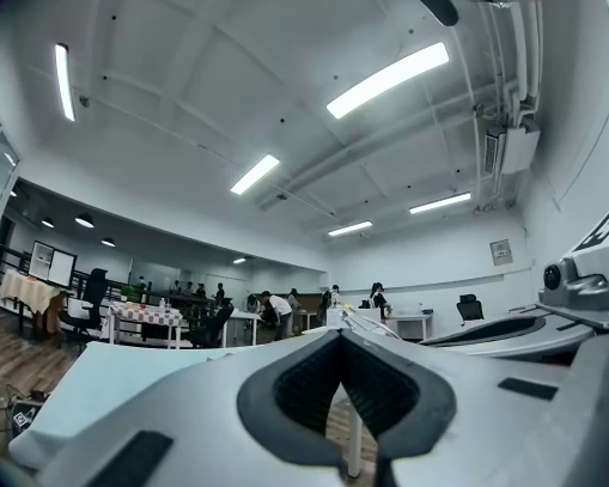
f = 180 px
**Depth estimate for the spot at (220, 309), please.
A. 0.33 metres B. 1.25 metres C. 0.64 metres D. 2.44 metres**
D

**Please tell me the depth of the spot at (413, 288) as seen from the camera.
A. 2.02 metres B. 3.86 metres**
B

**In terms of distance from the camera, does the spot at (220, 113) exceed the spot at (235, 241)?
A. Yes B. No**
B

